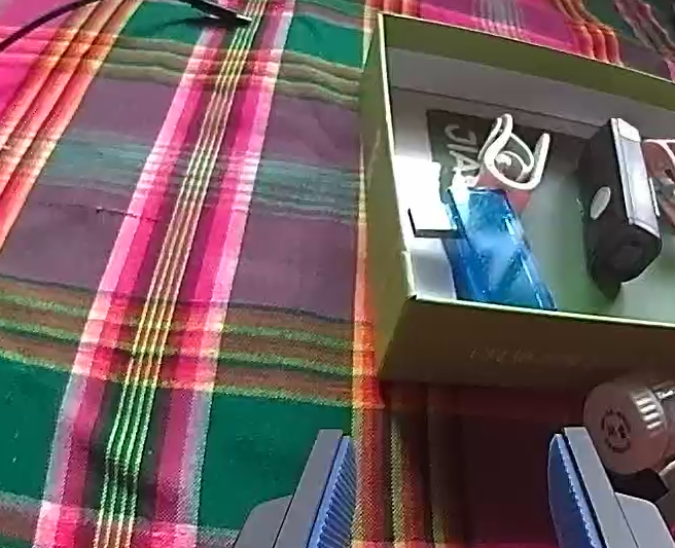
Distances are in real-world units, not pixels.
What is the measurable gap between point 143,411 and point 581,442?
10.7 cm

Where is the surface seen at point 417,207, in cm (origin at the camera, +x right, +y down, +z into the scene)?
(2.7, -2.3, 21.6)

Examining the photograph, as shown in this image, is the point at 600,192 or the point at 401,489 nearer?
the point at 401,489

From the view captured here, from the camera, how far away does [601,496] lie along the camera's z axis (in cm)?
8.8

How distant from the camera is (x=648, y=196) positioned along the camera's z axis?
20.7cm

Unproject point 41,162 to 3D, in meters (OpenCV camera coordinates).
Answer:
(-0.106, -0.039, 0.205)

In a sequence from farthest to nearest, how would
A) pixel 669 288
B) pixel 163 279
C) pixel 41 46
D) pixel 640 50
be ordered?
pixel 640 50 > pixel 41 46 > pixel 669 288 > pixel 163 279

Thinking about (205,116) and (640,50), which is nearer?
(205,116)

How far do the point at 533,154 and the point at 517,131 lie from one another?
0.055 ft

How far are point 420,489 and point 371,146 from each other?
0.115 metres

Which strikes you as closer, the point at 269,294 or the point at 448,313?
the point at 448,313

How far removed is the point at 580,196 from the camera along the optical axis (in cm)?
23.8

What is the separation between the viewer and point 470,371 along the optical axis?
167 millimetres

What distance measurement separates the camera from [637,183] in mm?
208

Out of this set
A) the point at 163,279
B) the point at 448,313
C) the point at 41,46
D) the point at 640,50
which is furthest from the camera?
the point at 640,50

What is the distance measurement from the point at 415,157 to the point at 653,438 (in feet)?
0.444

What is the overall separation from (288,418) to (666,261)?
0.161m

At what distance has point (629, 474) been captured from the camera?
0.520 ft

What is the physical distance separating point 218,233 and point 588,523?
14.6 cm

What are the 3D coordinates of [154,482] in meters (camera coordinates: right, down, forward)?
(-0.046, 0.050, 0.144)

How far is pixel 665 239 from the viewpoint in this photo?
0.234 meters

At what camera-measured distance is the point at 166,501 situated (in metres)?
0.142

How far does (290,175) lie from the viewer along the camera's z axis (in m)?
0.220
